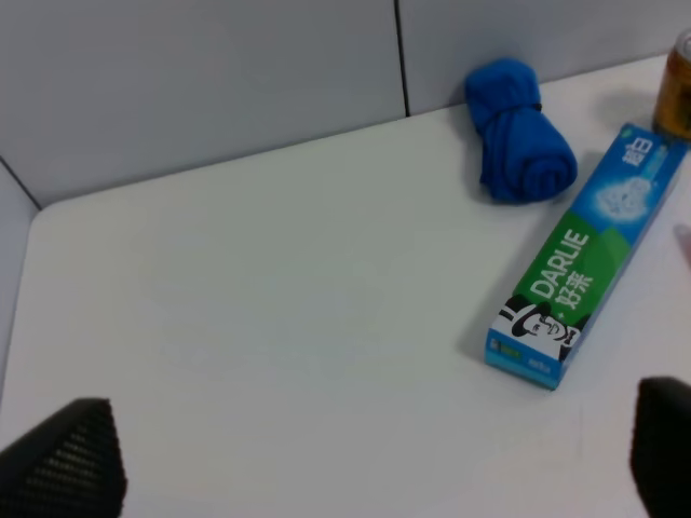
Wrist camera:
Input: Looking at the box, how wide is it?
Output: 58 mm
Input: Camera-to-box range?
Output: 479 mm
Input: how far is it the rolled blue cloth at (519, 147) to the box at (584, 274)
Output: 129 mm
